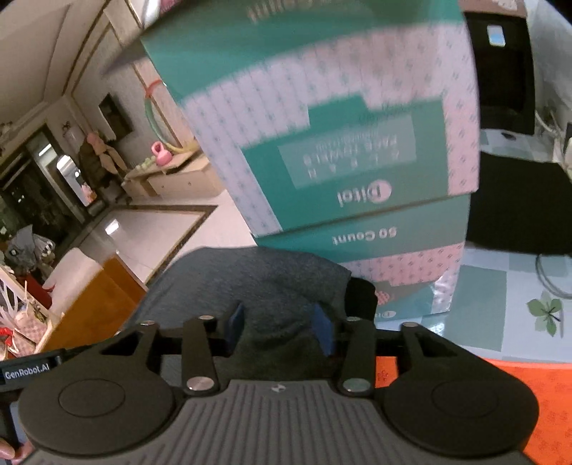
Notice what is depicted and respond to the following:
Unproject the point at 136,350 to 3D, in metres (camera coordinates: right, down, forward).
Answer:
(-0.042, 0.031, 0.064)

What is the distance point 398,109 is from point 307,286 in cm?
10.7

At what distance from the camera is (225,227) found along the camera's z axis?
1.930 meters

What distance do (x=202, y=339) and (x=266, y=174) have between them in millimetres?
99

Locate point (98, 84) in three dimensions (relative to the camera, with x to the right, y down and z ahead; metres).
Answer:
(-2.501, -2.158, 2.493)

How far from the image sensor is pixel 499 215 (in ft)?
0.759

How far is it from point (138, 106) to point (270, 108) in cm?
327.2

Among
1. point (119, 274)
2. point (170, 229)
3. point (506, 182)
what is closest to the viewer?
point (506, 182)

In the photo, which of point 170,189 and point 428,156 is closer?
point 428,156

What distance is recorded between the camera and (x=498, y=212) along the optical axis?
0.232 meters

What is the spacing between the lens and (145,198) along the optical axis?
10.729ft

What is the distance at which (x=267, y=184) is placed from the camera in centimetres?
15.1

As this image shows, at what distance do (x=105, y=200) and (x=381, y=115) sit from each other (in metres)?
4.906

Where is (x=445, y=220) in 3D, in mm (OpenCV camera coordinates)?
(108, -15, 152)

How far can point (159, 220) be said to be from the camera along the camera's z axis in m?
2.577

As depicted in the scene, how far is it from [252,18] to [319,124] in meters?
0.062

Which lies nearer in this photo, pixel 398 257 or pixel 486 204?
pixel 398 257

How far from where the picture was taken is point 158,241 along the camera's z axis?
7.410 feet

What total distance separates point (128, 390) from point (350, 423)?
0.050m

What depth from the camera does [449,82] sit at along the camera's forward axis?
91mm

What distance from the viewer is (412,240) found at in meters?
0.168

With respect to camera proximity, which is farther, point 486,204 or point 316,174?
point 486,204

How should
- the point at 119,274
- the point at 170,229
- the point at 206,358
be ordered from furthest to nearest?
1. the point at 170,229
2. the point at 119,274
3. the point at 206,358
